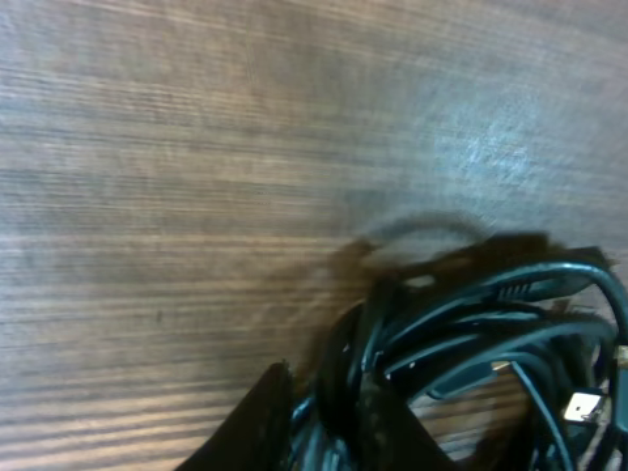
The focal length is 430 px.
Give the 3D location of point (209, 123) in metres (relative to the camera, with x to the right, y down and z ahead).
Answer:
(-0.023, -0.025, 0.097)

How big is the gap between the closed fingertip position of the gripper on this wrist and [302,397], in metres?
0.03

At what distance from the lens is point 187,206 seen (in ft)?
0.33

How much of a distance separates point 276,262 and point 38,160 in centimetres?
5.7

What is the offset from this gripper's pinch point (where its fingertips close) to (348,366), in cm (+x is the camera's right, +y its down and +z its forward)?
(0.6, 0.0, 1.4)

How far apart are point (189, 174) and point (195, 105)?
0.02 metres

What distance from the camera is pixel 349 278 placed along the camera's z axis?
0.397 feet

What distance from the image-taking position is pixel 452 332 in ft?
0.40

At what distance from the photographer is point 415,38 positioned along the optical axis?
0.340ft

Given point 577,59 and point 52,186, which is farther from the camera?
point 577,59

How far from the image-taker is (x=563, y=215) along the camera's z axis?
13.8 centimetres

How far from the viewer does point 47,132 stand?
0.09 metres

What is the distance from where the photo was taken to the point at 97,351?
0.350 ft

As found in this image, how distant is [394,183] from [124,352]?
83 mm

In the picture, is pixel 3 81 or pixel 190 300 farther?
pixel 190 300

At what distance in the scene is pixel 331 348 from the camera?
116 mm

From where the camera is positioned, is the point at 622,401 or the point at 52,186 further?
the point at 622,401

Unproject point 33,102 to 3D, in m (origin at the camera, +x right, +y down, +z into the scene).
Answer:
(-0.056, -0.026, 0.086)

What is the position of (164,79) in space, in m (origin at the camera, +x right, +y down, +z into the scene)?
(-0.032, -0.033, 0.091)

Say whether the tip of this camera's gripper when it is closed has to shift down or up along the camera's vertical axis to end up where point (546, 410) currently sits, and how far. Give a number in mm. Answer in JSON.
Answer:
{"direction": "down", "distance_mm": 25}

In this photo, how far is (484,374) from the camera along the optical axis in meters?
0.13

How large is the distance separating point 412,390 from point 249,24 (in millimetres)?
103

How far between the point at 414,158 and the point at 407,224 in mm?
19

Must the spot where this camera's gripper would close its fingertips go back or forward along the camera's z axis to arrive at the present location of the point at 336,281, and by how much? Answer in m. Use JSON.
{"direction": "forward", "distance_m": 0.025}

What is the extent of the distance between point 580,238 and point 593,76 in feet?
0.18
